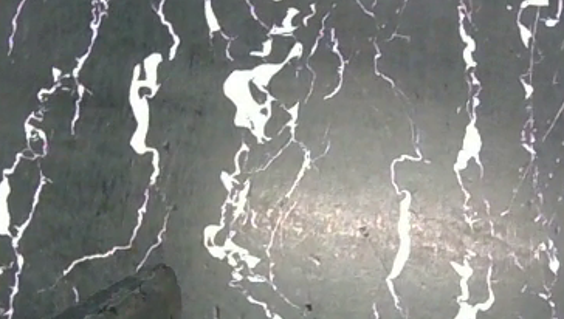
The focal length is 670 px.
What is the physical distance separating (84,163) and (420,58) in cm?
18.7

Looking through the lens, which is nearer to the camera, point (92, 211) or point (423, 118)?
point (92, 211)

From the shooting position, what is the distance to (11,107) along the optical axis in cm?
34.7

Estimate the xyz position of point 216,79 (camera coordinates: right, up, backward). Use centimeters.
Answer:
(-3.2, 4.1, -36.2)

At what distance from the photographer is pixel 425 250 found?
359mm

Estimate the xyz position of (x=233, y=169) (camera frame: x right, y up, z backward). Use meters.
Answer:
(-0.024, -0.006, -0.354)

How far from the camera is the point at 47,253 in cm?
33.7

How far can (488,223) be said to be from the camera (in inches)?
14.40

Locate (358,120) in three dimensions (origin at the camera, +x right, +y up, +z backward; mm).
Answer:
(43, 21, -367)

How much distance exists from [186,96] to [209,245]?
7.7 centimetres

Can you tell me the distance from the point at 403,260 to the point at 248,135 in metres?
0.106

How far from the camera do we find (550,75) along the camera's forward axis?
38.8 cm

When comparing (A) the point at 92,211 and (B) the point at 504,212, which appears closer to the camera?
(A) the point at 92,211

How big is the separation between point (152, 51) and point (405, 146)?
0.464 feet

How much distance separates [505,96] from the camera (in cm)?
38.1

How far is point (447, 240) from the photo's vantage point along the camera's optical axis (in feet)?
1.185

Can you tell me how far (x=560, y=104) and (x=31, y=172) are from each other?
0.954 feet

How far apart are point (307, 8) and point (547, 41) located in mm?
147

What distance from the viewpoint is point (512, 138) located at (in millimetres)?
377

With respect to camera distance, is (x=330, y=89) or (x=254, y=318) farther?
(x=330, y=89)

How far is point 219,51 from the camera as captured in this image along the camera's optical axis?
14.36 inches
